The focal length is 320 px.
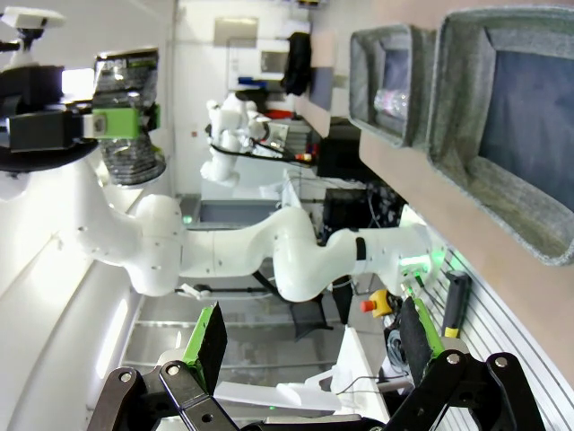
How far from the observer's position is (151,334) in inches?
125.90

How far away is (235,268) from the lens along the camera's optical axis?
726mm

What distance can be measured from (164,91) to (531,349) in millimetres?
5645

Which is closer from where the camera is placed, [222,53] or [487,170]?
[487,170]

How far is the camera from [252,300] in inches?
147.57

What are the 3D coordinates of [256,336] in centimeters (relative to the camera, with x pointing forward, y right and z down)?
(333.3, -31.5, 119.4)

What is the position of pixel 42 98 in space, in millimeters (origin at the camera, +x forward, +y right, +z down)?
(218, -216, -110)

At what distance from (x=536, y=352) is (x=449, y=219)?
0.944 ft

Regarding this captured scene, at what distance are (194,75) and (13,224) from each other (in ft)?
14.443

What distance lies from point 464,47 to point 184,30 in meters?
5.658

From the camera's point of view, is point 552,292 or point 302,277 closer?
point 552,292

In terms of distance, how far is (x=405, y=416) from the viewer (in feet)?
0.265

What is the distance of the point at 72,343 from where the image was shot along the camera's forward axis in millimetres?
2065

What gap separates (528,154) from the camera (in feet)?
1.018

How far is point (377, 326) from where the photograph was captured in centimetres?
155.1

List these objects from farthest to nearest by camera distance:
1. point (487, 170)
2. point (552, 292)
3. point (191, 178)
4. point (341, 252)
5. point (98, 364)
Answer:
point (191, 178)
point (98, 364)
point (341, 252)
point (487, 170)
point (552, 292)

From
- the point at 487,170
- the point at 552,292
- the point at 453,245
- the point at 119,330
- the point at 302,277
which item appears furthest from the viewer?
the point at 119,330

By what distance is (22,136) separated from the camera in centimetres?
17.5

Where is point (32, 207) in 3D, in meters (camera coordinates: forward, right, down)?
(1.735, -1.699, -0.100)

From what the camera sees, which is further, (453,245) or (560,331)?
(453,245)

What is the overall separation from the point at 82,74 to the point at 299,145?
200.7 centimetres

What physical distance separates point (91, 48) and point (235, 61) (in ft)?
10.249

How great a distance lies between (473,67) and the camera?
37.5 centimetres
